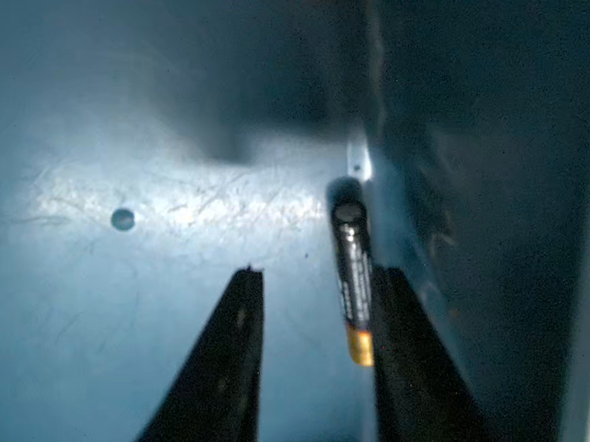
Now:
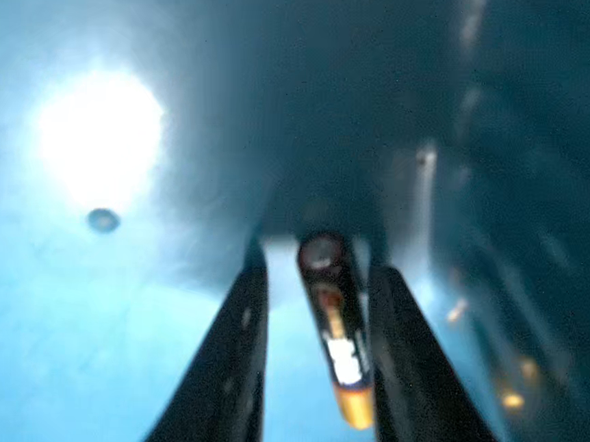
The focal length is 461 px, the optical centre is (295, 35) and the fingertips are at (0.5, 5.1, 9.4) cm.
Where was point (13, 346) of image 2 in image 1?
[45, 331]
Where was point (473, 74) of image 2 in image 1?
[381, 98]
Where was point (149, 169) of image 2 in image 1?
[158, 178]
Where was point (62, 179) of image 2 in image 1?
[95, 189]
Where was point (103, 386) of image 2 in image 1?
[113, 367]
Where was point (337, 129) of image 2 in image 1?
[292, 142]
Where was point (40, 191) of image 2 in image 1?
[77, 198]
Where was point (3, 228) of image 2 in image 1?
[47, 229]
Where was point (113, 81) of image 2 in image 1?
[135, 114]
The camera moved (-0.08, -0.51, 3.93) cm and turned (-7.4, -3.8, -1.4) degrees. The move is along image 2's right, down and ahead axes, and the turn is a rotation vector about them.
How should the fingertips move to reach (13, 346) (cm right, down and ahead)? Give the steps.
Match in image 1: (45, 331)
Lens distortion: small
Without the rotation = (45, 331) rotated by (7.4, 3.8, 1.4) degrees = (93, 240)
Parallax in y = 240 - 346 = -106 px
Pixels from centre = 240 - 35 = 205 px
Depth = (focal length · move down - pixels from centre · move ahead) / parallax = (461 · (-0.51) - 205 · 3.93) / (-106) = (-235.11 - 805.65) / (-106) = -1040.76 / (-106) = 9.8 cm
Right of the camera ≈ -6.0 cm
Down from the camera ≈ 6.2 cm
Offset = (right, down, depth) - fingertips = (-6.0, 6.2, 9.8) - (0.5, 5.1, 9.4) = (-6.5, 1.1, 0.4) cm
Between the fingers? no
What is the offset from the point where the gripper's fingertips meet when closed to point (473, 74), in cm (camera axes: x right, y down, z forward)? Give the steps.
Match in image 1: (381, 98)
Lens distortion: small
Without the rotation = (381, 98) rotated by (7.4, 3.8, 1.4) degrees = (411, 41)
Parallax in x = 411 - 473 = -62 px
Pixels from centre = 411 - 295 = 116 px
Depth = (focal length · move right - pixels from centre · move ahead) / parallax = (461 · (-0.08) - 116 · 3.93) / (-62) = (-36.88 - 455.88) / (-62) = -492.76 / (-62) = 7.9 cm
Right of the camera = (x - centre x) · depth / focal length = (473 - 295) · 7.9 / 461 = 3.1 cm
Down from the camera = (y - centre y) · depth / focal length = (74 - 35) · 7.9 / 461 = 0.7 cm
Offset = (right, down, depth) - fingertips = (3.1, 0.7, 7.9) - (0.5, 5.1, 9.4) = (2.6, -4.4, -1.5) cm
Between the fingers? no
